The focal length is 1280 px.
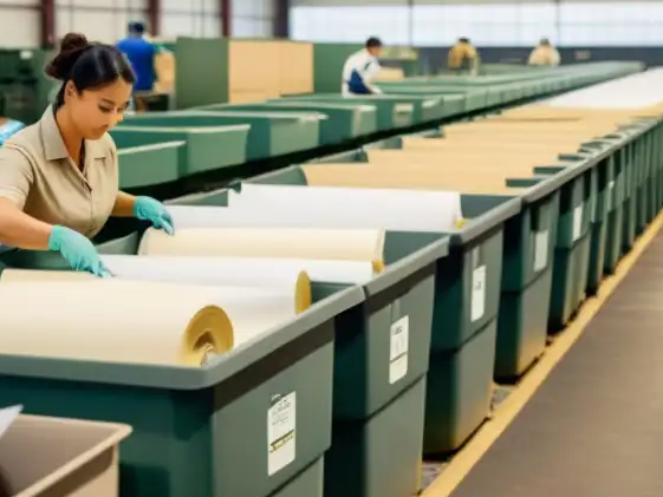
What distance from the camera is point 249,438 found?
229 cm

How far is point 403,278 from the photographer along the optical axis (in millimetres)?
3108

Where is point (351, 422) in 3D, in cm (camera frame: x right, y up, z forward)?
(5, -41, 303)

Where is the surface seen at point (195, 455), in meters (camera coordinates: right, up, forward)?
(-0.22, -0.34, 2.13)

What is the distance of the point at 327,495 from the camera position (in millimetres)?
3133

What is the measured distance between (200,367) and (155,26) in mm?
22641

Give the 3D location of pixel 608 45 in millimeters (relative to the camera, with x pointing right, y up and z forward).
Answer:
(5789, 4257, 26642)

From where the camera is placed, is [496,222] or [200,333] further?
[496,222]

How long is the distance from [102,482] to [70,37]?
1.96 m

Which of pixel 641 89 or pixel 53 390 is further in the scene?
pixel 641 89

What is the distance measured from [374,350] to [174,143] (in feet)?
7.95

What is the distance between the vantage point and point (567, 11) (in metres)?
26.9

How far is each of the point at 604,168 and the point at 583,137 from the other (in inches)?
12.6

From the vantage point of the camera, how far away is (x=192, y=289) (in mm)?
2502

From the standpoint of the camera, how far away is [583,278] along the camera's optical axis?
248 inches

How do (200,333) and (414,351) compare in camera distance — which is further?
(414,351)

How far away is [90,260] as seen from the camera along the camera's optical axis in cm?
288

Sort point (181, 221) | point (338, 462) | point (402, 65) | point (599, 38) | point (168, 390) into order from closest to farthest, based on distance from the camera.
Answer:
point (168, 390) < point (338, 462) < point (181, 221) < point (402, 65) < point (599, 38)

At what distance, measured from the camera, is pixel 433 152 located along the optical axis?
5578mm

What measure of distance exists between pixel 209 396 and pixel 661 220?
27.0 ft

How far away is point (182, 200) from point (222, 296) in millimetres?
1482

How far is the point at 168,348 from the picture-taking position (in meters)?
2.24

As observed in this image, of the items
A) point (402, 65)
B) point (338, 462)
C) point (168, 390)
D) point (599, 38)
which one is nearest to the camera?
point (168, 390)
